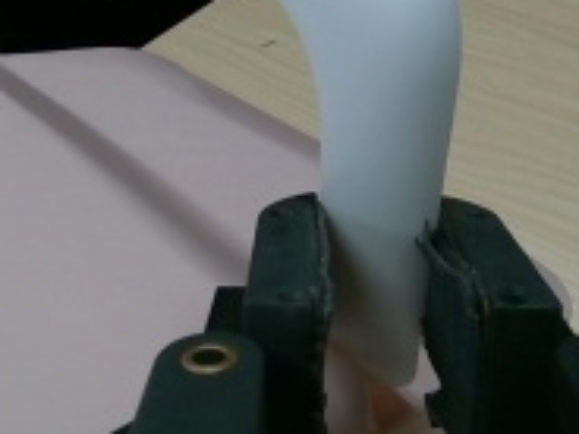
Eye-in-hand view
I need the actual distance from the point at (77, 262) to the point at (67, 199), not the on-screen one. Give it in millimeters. Somewhere around 33 millimeters.
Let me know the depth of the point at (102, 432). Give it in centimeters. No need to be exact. It's roughly 9 centimeters from the lens.
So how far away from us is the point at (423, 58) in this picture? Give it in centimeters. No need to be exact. Maybe 8 centimeters.
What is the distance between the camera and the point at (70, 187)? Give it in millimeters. It's roughly 175 millimeters from the lens.
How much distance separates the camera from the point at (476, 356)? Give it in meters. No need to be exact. Looks like 0.07 meters.
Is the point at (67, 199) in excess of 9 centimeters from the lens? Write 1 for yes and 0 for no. 1
